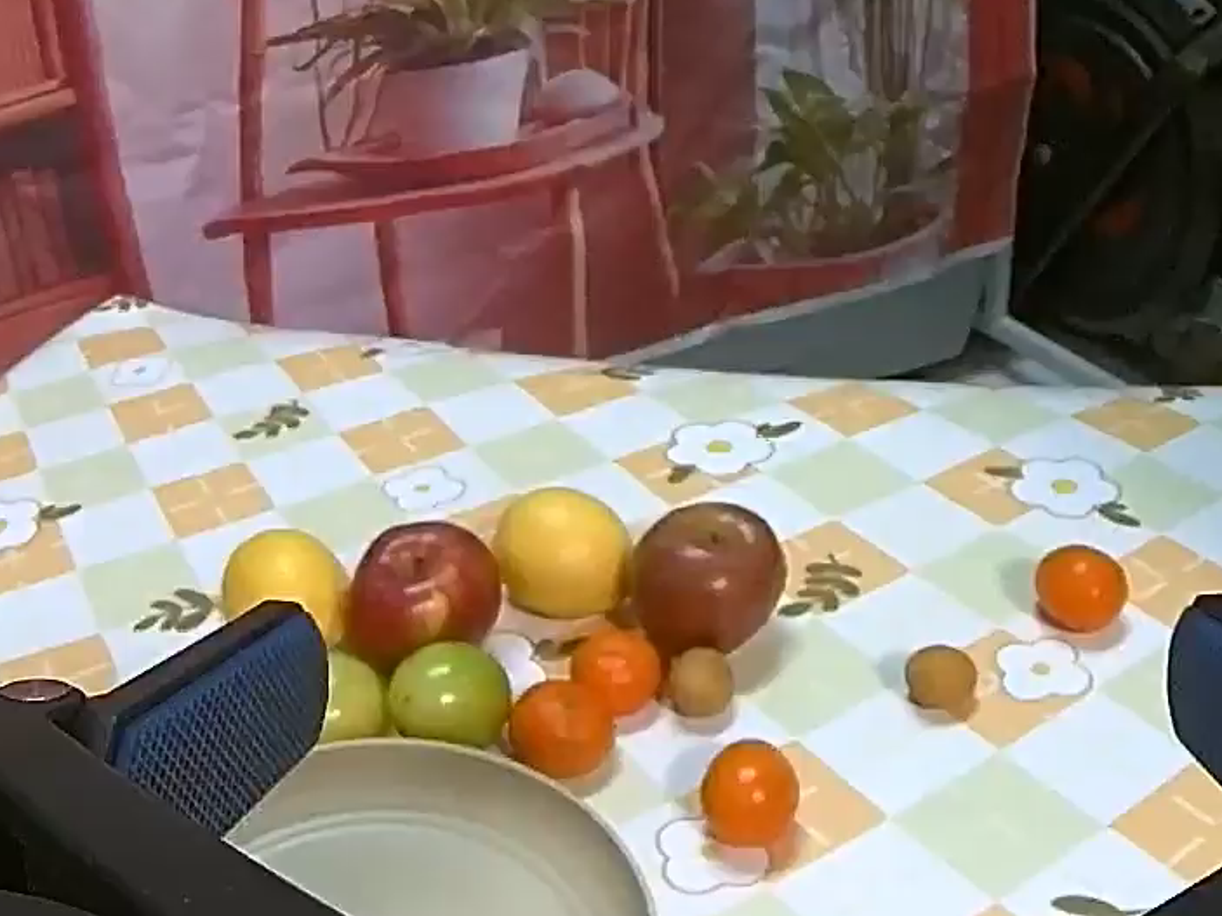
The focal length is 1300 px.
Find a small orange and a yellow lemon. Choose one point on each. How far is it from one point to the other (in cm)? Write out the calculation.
Small orange: at (1082, 583), depth: about 53.0 cm
Yellow lemon: at (560, 544), depth: about 53.6 cm
Gap across the image: about 22.1 cm
Depth gap = 53.6 - 53.0 = 0.6 cm
Distance = sqrt(gap across the image^2 + depth gap^2) = sqrt(22.1^2 + 0.6^2) = 22.1 cm
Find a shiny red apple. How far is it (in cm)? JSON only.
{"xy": [425, 583], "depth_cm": 49.4}
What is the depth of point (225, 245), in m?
1.08
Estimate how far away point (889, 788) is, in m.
0.46
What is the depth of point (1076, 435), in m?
0.69
